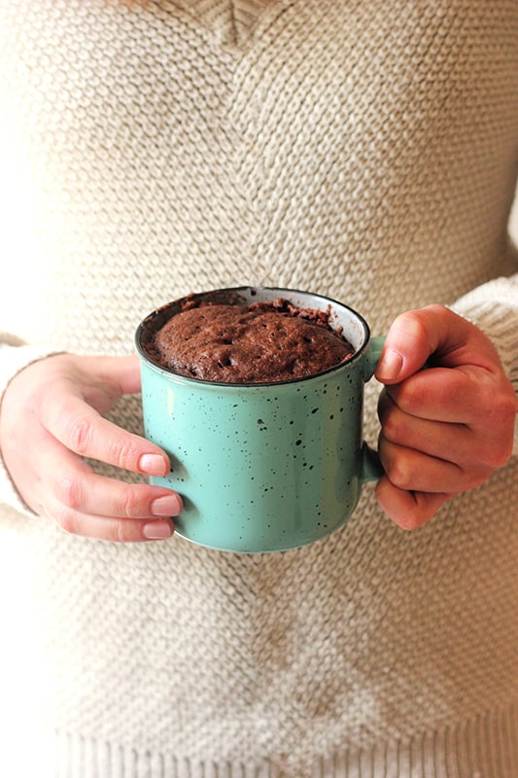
For my lab report, what is the width of the speckled mug seen at (263, 441)? -> 104 millimetres
What's the span of the mug handle along its longest direction? -> 61 millimetres
Along its longest axis, how long is the mug rim seen at (237, 291)? -> 97 millimetres
How long is the chocolate mug cake seen at (248, 340)? -> 81 millimetres
